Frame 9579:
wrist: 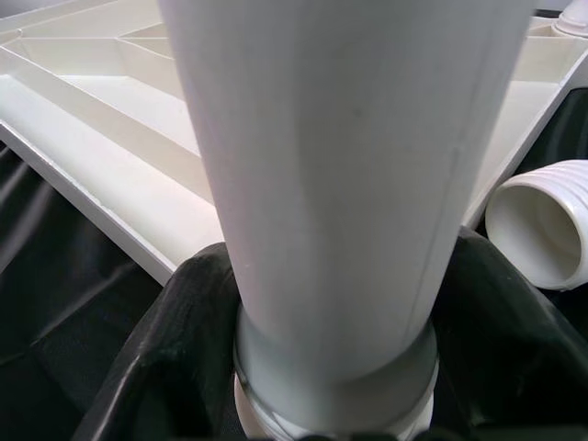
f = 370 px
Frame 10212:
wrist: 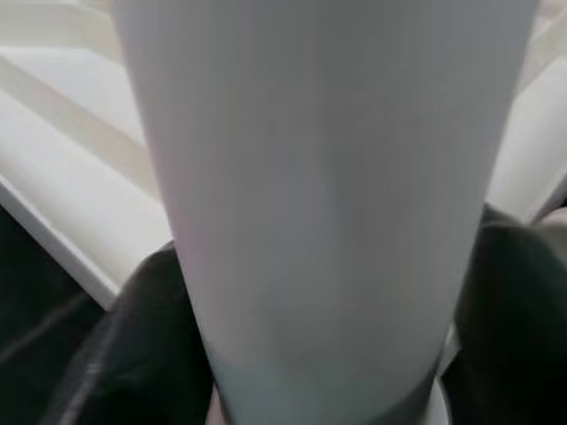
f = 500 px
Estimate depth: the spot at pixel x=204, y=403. 6.6 cm
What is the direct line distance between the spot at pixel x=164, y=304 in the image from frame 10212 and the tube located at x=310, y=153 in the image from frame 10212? 2.7 cm
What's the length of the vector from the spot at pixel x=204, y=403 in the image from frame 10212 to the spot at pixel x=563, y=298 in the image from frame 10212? 4.7 cm
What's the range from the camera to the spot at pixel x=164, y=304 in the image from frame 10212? 6.2 cm
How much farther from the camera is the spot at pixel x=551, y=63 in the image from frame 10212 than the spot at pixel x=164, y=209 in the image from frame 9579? 9.8 cm
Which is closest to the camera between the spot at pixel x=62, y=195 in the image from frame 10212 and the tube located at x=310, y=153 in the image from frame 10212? the tube located at x=310, y=153 in the image from frame 10212
